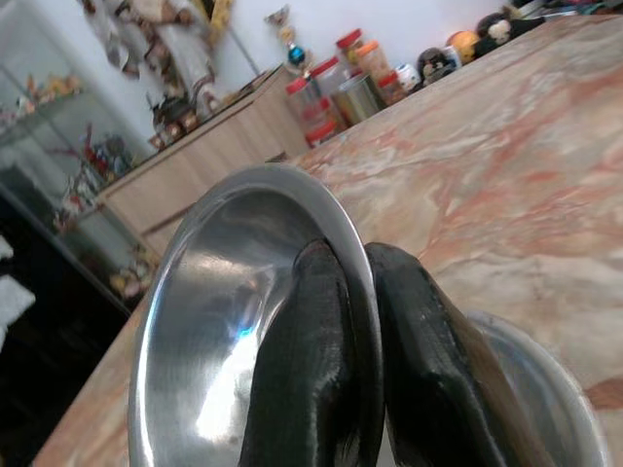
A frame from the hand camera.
distance from camera to pixel [208, 419]? Reply in plain English.
Roughly 15.3 cm from the viewpoint.
Where along the depth axis is pixel [167, 21], counting from the camera? Reply in plain English.
I'd say 124.2 cm.
Which one is more in the foreground, pixel [294, 138] or pixel [239, 174]? Reply in plain English.
Closer: pixel [239, 174]
Next, the distance between pixel [143, 60] and pixel [239, 174]. Reply in plain English.
Somewhere around 137.4 cm.
